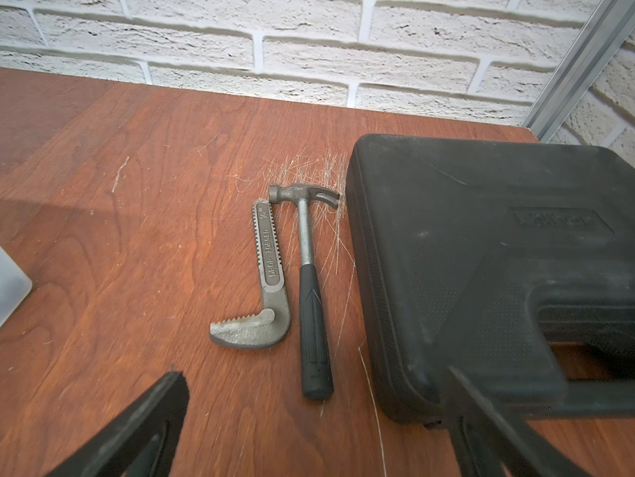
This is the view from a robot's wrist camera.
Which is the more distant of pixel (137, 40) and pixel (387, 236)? Pixel (137, 40)
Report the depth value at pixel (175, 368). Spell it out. Sixteen centimetres
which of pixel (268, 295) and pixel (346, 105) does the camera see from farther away Pixel (346, 105)
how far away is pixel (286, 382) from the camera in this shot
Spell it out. Sixteen centimetres
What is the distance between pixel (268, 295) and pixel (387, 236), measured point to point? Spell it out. Eight centimetres
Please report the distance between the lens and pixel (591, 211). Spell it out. Eighteen centimetres
